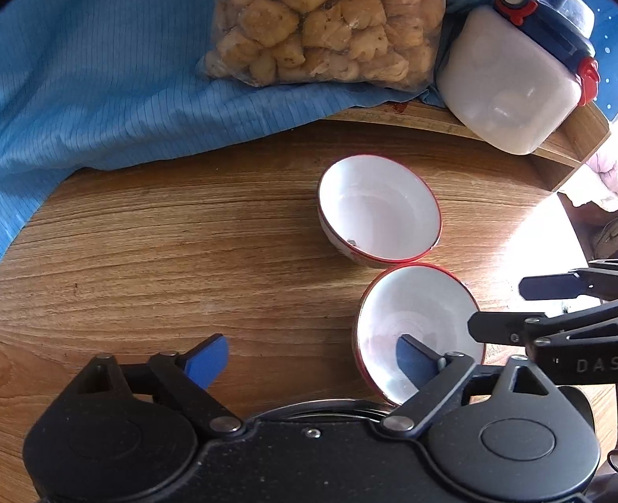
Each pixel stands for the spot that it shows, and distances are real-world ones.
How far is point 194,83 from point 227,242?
0.377ft

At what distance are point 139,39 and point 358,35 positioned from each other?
0.544 ft

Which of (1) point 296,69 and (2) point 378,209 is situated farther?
(2) point 378,209

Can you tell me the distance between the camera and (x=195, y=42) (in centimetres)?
17.2

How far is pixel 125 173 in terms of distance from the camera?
0.698ft

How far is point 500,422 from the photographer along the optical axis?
0.050 meters

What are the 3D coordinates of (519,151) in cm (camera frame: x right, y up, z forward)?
(17.3, 8.5, 18.9)

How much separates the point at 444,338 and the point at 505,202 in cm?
19.0

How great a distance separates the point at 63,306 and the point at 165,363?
0.147 meters

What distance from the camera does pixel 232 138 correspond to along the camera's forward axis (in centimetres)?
18.3

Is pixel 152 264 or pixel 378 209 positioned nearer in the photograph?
pixel 152 264

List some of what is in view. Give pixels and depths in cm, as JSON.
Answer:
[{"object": "wooden table", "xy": [151, 252], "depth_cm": 18.5}]

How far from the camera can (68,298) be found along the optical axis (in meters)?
0.157

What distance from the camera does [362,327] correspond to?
15.5 cm

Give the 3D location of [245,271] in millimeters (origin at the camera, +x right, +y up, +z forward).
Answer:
(-41, -13, 188)

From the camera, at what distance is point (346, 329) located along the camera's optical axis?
18.0 centimetres

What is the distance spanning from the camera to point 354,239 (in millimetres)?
204

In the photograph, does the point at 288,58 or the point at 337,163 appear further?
the point at 337,163
